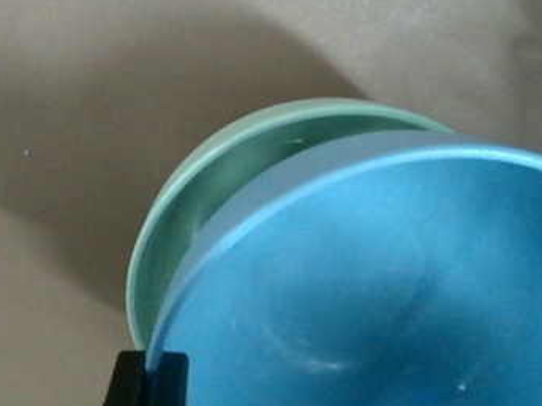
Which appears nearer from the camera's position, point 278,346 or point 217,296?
point 217,296

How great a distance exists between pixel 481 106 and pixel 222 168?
106 mm

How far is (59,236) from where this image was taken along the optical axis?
239 millimetres

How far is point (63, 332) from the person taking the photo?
10.25 inches

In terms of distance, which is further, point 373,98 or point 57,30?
point 373,98

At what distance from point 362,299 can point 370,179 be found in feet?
0.154

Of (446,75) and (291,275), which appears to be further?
(446,75)

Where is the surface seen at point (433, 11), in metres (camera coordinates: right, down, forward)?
(0.058, -0.069, 0.228)

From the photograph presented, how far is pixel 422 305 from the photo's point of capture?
0.697 feet

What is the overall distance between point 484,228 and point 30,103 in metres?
0.158

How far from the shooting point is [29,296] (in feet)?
0.816

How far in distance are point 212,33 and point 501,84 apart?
4.49 inches

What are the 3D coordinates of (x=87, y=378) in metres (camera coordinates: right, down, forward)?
(-0.084, 0.080, 0.274)

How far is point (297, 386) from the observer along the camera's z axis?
0.707 ft

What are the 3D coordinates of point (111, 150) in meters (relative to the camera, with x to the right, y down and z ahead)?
(-0.061, -0.020, 0.227)

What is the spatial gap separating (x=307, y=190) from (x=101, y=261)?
13.8 centimetres

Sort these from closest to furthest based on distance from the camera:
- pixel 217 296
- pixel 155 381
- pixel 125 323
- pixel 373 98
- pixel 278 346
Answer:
pixel 155 381, pixel 217 296, pixel 278 346, pixel 373 98, pixel 125 323

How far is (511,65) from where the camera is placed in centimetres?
24.3

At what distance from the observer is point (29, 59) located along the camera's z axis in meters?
0.205

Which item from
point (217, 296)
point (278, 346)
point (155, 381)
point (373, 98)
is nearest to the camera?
point (155, 381)

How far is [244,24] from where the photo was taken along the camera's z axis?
0.707 ft

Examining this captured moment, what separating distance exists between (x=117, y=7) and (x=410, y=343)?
0.499 ft

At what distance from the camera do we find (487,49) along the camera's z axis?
239mm
